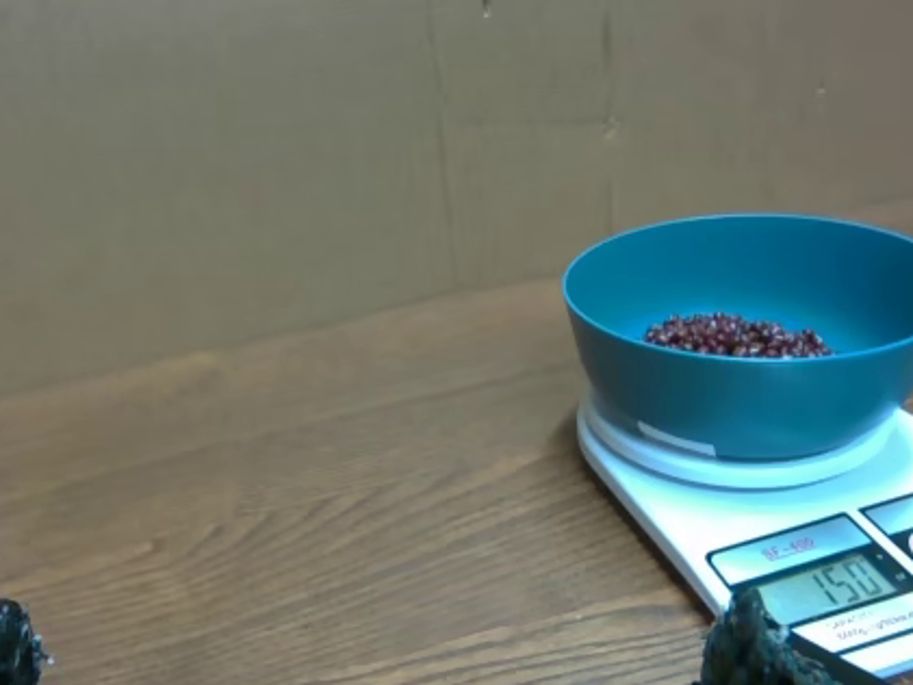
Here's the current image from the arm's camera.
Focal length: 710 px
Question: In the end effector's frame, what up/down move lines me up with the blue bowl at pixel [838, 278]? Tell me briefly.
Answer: You'd move 0.03 m down.

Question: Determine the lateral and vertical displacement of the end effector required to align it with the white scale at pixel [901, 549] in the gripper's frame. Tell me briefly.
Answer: Move 0.21 m right and 0.11 m down.

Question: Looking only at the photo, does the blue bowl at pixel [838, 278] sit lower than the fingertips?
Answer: No.

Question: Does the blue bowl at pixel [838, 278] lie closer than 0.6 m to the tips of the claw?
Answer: yes

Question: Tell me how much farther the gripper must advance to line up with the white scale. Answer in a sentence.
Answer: The approach-axis offset between the TCP and the white scale is 0.15 m.

